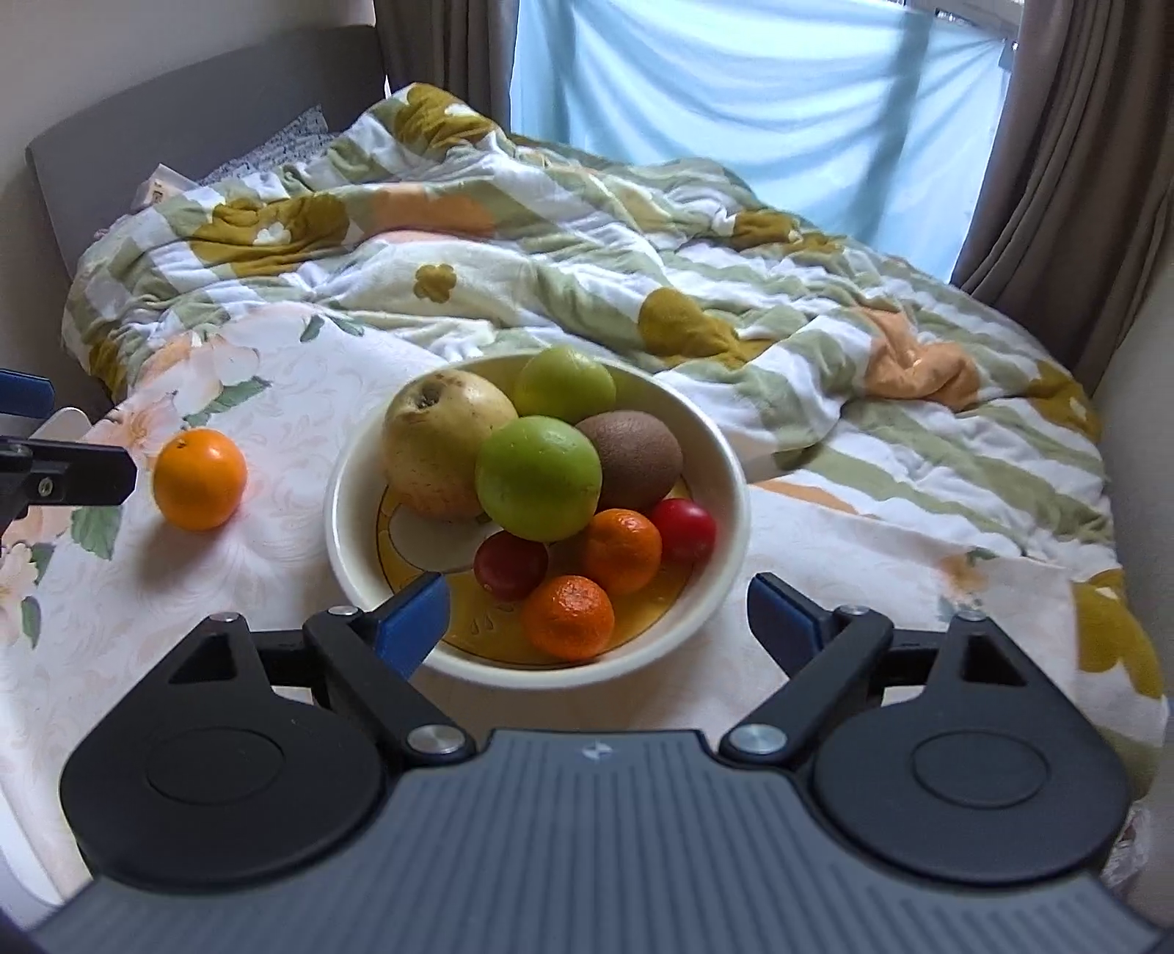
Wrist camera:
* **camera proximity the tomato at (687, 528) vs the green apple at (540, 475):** The green apple
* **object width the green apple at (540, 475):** 5.0cm
